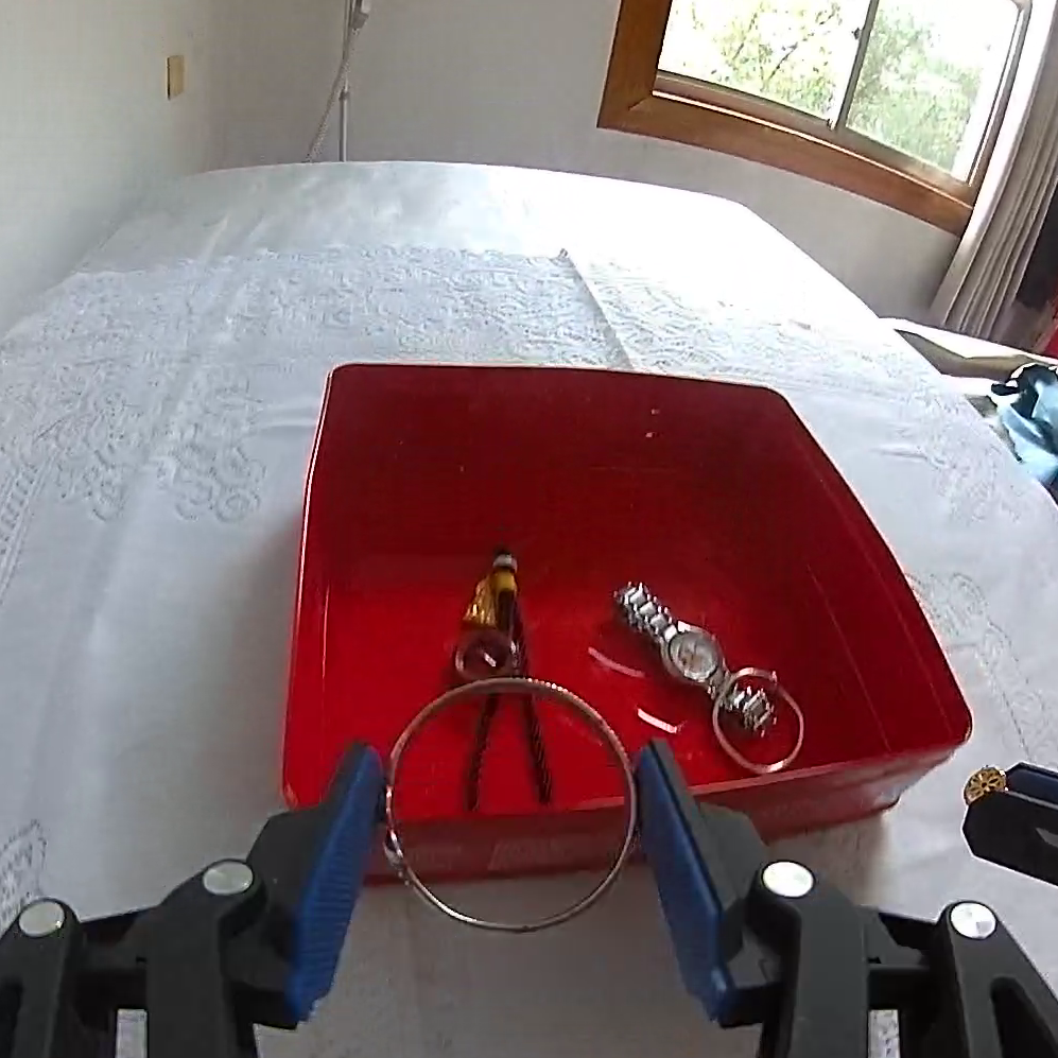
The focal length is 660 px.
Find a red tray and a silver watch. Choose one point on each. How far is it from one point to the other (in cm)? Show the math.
Red tray: at (696, 488), depth ≈ 37.1 cm
Silver watch: at (691, 652), depth ≈ 28.4 cm
Gap in the image plane ≈ 9.4 cm
Depth gap = 37.1 − 28.4 = 8.7 cm
Straight-line distance = √(gap in the image plane² + depth gap²) = √(9.4² + 8.7²) = 12.8 cm
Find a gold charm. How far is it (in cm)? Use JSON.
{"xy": [985, 781], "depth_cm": 13.6}
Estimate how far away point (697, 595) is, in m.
0.320
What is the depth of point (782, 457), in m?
0.334
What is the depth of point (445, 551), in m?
0.318
